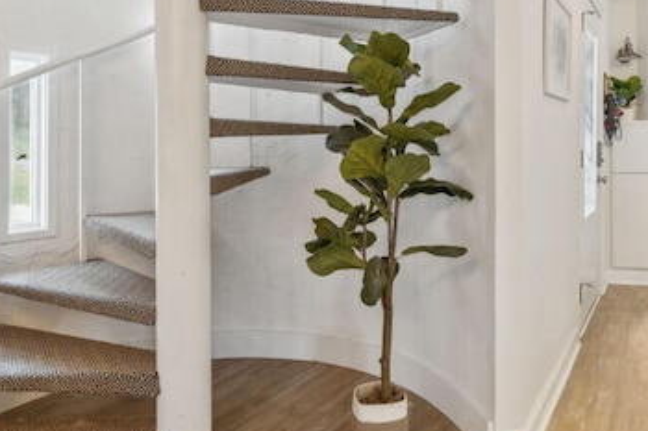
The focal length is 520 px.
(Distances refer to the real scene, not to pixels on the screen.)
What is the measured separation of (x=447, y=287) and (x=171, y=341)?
1.15 m

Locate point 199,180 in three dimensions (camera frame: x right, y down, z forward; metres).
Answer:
(-0.40, -0.12, 1.72)

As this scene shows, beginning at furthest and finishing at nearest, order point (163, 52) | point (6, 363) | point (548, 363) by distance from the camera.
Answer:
point (548, 363) > point (6, 363) > point (163, 52)

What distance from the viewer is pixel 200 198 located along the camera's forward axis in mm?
1734

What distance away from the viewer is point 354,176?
1.76m

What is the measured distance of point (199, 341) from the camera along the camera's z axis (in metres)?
1.78

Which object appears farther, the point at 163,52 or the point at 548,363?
the point at 548,363

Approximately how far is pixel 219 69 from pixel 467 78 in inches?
39.0

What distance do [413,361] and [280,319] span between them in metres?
0.84

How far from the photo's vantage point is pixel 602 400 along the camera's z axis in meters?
2.35

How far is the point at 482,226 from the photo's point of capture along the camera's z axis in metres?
1.97

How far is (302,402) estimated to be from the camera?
2455 millimetres

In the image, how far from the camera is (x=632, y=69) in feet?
14.9

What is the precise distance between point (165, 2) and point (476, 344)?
5.49 ft

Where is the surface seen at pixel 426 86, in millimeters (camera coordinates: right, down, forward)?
(489, -613, 2344)

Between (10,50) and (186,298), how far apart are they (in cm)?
156

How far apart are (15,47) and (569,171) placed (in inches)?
109

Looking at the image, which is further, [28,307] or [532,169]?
[28,307]

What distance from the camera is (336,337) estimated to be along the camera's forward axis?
286 cm

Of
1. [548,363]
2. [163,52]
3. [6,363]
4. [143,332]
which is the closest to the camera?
[163,52]

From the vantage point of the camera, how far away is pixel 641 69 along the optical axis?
4.48 meters

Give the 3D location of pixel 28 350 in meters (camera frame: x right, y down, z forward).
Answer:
(-1.09, 0.49, 2.08)

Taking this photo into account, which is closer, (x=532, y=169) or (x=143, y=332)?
(x=532, y=169)
